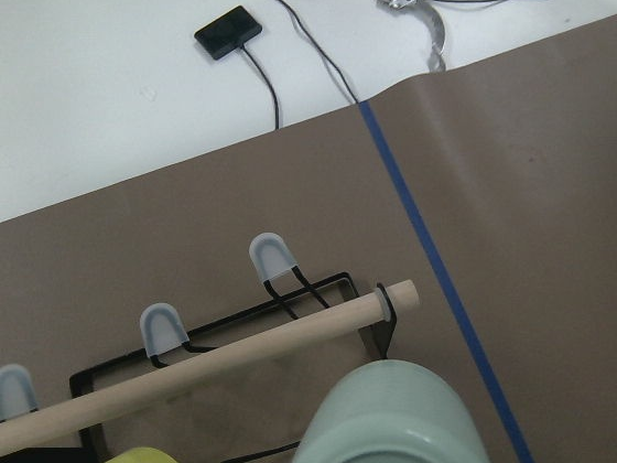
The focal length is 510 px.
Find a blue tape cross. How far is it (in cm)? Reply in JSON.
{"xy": [468, 332], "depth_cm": 41.0}
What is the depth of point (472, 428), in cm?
14.9
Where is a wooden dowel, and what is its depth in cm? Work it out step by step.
Pixel: (128, 396)
Endpoints: (184, 361), (193, 387)
Size in the image = sqrt((193 - 184)^2 + (387 - 361)^2) = 28 px
Physical size: about 1.2 cm
Depth = focal length * physical size / size in the image = 510 * 1.2 / 28 = 21.9 cm
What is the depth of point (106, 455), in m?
0.38
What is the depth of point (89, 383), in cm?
39.8
